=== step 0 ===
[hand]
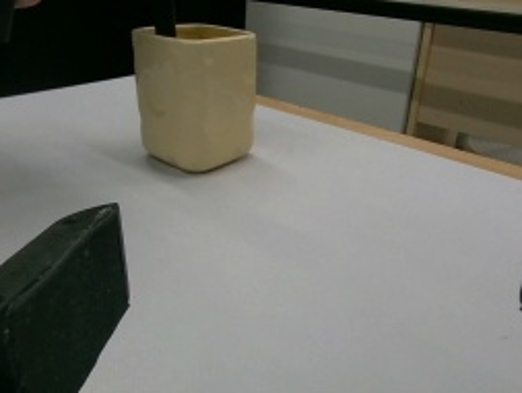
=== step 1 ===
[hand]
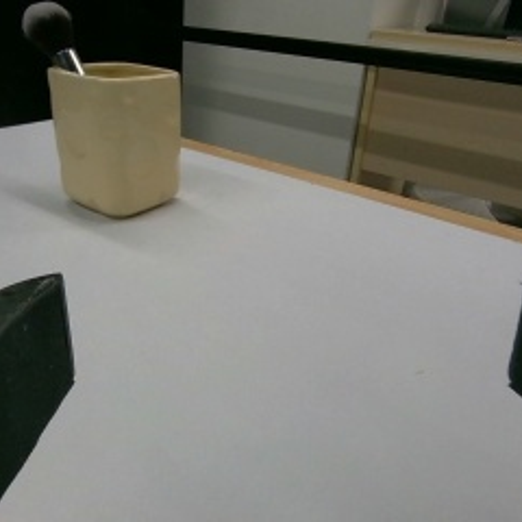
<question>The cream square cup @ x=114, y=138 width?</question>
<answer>approx. 9.7 centimetres</answer>
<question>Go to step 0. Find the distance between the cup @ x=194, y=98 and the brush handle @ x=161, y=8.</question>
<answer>approx. 8.3 centimetres</answer>
